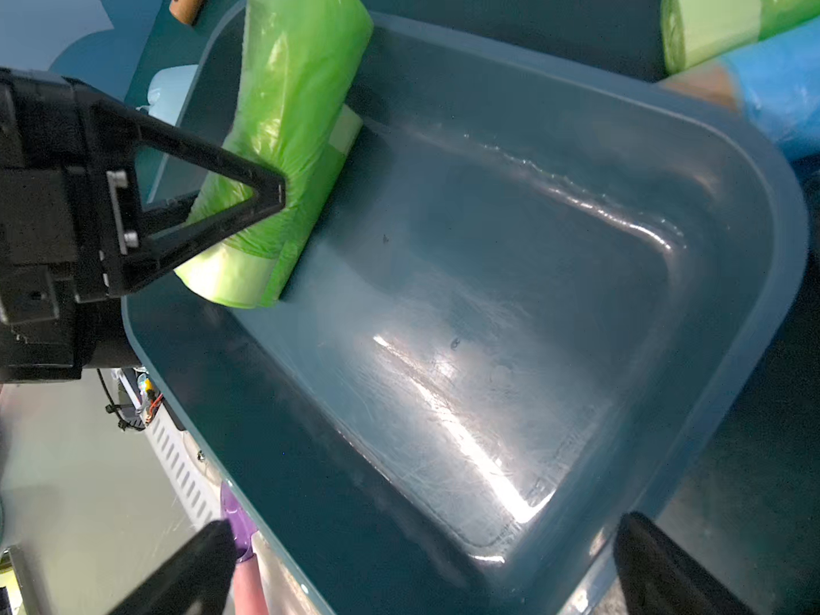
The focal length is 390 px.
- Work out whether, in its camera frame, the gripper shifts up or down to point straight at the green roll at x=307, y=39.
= up
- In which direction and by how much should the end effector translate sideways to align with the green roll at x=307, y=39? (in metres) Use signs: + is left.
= 0.049
